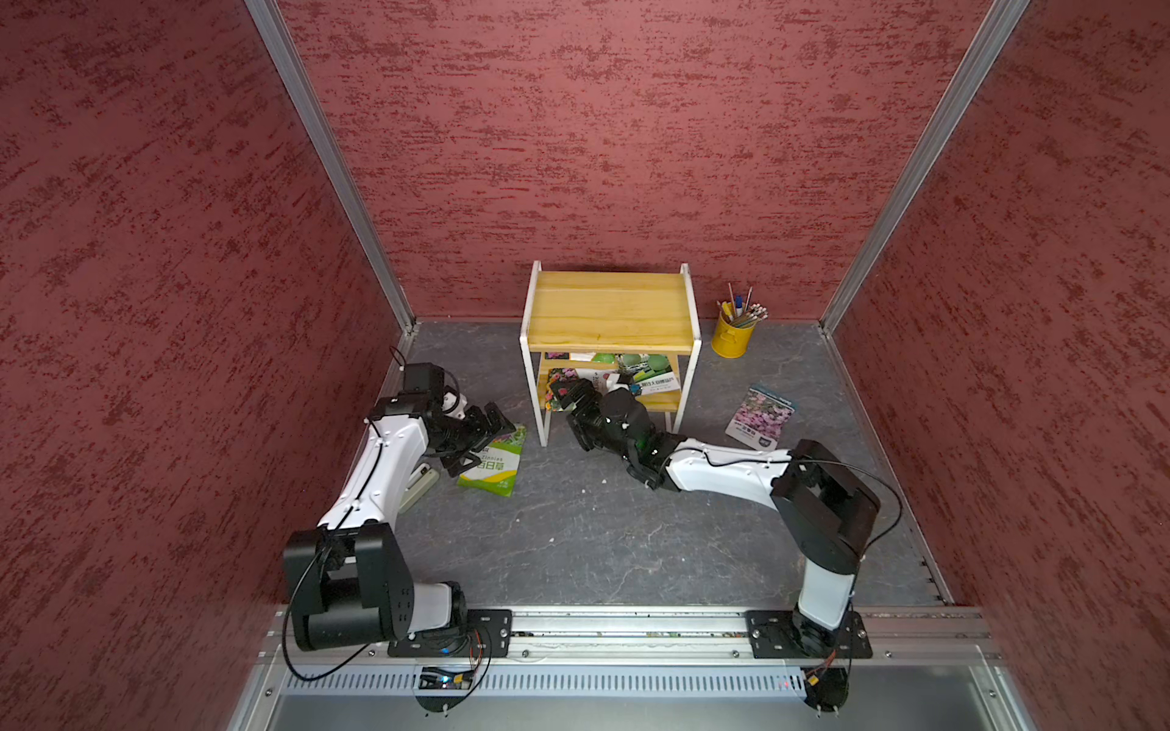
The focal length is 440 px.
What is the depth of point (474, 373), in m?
1.124
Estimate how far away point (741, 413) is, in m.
1.043
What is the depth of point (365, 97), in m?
0.828
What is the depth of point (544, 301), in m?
0.806
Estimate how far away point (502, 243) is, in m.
1.070
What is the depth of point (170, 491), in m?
0.578
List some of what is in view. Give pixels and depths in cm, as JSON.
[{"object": "yellow pen cup", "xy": [733, 335], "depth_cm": 108.8}]
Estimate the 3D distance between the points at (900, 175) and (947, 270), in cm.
23.6
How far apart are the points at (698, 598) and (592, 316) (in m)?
0.540
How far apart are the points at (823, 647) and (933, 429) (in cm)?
50.5
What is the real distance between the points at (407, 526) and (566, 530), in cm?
31.5
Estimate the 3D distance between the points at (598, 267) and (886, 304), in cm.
69.2
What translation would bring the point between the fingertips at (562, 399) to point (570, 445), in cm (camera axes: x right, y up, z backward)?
0.8, -11.3, -13.0
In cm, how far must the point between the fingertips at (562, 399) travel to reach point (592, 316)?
18.4
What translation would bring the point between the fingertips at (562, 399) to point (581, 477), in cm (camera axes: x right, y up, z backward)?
3.4, -17.4, -8.4
